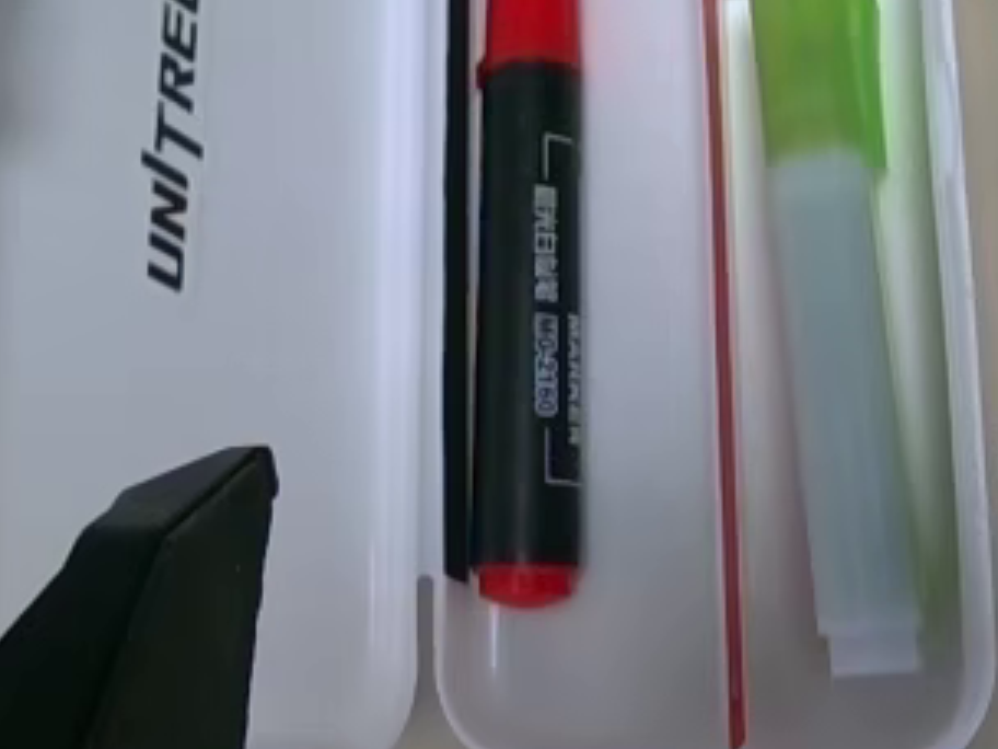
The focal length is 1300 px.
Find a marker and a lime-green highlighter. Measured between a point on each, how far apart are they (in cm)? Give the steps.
Marker: pixel (526, 428), depth ≈ 20.5 cm
Lime-green highlighter: pixel (812, 18), depth ≈ 19.9 cm
Gap across the image ≈ 7.7 cm
Depth gap = 20.5 - 19.9 = 0.6 cm
Straight-line distance = √(gap across the image² + depth gap²) = √(7.7² + 0.6²) = 7.7 cm
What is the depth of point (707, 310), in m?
0.211
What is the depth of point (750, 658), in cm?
19.9
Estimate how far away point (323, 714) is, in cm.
19.4
